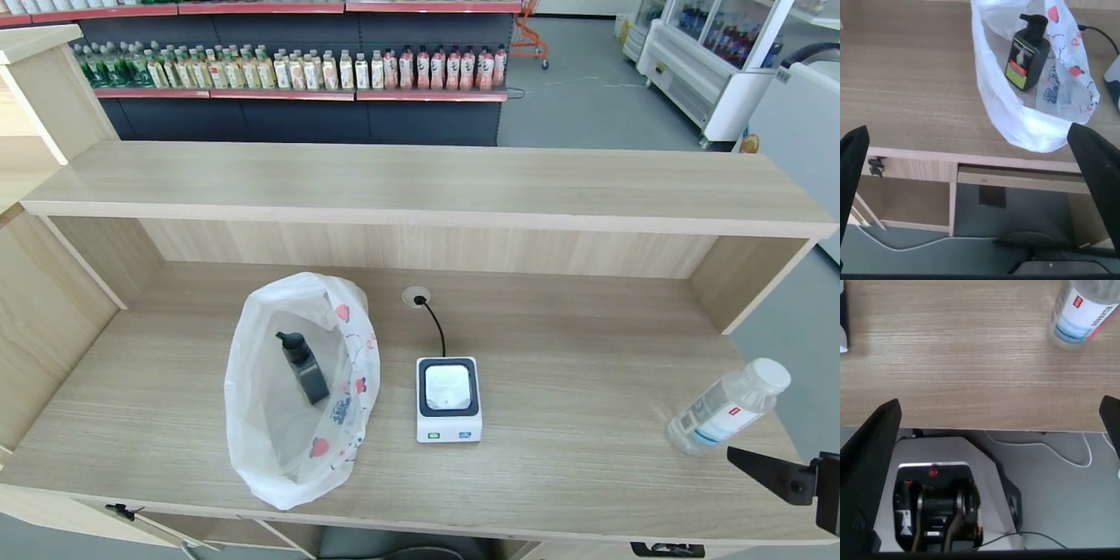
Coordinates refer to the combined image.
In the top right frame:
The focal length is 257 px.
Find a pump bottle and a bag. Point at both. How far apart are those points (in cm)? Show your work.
Pump bottle: pixel (1027, 54), depth ≈ 43.3 cm
Bag: pixel (1036, 116), depth ≈ 34.4 cm
Offset across the image ≈ 11.8 cm
Depth offset = 43.3 - 34.4 = 8.9 cm
Distance = √(offset across the image² + depth offset²) = √(11.8² + 8.9²) = 14.8 cm
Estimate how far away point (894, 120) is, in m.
0.451
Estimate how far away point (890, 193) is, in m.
0.997
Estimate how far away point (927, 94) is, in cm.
49.0
